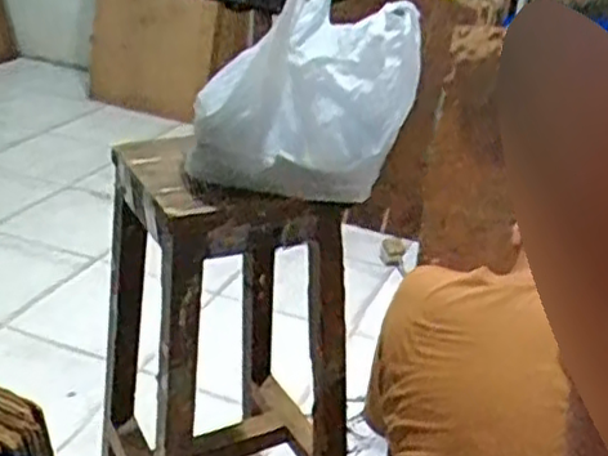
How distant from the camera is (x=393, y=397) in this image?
129.8 centimetres

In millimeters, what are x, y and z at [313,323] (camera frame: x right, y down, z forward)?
(16, 156, 1307)

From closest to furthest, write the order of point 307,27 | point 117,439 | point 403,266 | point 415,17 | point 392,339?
point 307,27 < point 415,17 < point 392,339 < point 117,439 < point 403,266

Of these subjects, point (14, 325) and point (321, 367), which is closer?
point (321, 367)

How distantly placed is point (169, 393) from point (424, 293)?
0.435 metres

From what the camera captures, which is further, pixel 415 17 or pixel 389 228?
pixel 389 228

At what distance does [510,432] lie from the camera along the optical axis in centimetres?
118.2

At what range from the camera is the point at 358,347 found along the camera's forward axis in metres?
2.314

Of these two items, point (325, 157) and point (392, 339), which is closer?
point (325, 157)

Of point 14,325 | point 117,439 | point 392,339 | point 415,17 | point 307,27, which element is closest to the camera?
point 307,27

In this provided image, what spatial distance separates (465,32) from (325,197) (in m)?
1.360

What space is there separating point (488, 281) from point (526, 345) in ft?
0.440

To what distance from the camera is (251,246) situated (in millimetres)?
1168

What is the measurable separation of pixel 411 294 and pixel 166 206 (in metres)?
0.453

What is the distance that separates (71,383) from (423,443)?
3.239 ft

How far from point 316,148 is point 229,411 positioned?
4.347 feet

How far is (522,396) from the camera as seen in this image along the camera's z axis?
119.5 centimetres

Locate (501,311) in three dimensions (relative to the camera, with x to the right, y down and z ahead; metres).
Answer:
(0.310, 0.130, 1.257)

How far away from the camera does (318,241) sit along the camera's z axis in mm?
1217

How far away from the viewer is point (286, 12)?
99.4 centimetres

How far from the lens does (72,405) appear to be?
183.3 cm

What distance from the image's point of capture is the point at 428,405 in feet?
4.058

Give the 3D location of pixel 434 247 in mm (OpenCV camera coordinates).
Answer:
(355, 54, 2185)
